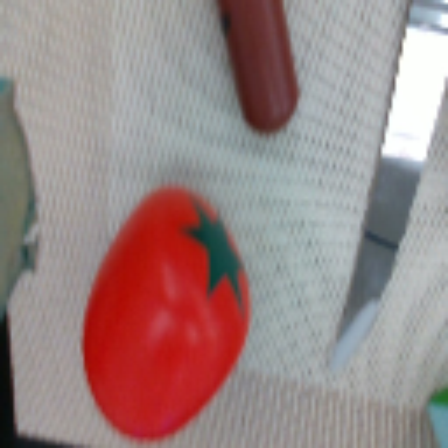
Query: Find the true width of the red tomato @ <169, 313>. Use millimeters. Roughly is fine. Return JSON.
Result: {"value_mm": 49}
